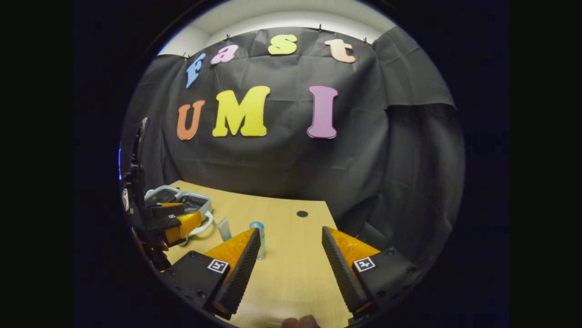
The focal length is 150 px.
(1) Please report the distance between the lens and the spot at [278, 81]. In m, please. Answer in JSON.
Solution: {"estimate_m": 0.690}
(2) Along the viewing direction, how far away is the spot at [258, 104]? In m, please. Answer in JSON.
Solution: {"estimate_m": 0.714}
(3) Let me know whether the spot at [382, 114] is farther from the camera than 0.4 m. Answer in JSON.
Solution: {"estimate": true}
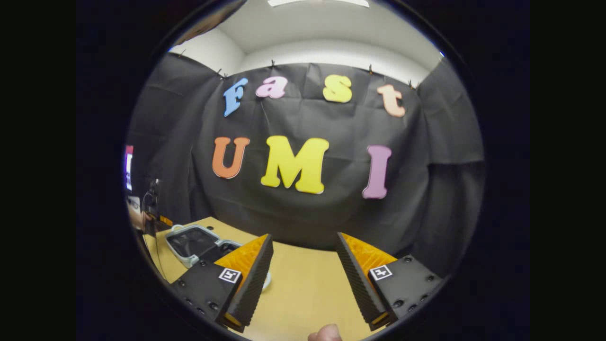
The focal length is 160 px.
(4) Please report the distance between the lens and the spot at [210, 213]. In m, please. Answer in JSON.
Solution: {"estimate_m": 0.965}
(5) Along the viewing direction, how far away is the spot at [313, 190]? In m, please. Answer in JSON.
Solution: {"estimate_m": 0.788}
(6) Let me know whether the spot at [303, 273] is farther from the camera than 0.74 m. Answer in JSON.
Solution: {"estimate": false}
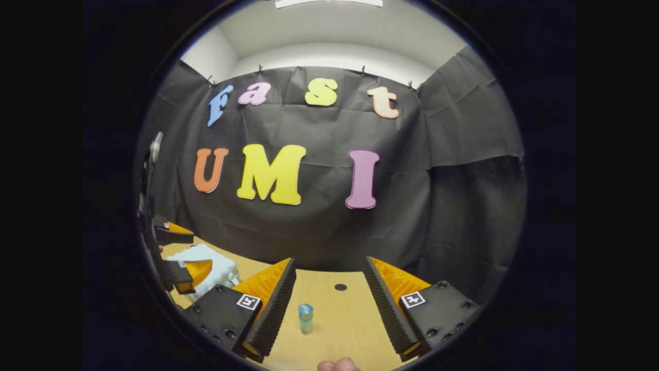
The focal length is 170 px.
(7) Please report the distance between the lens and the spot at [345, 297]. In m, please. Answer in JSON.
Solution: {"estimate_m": 0.530}
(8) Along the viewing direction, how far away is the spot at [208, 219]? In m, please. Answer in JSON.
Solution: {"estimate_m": 0.785}
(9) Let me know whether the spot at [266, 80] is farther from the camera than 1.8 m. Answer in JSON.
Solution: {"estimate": false}
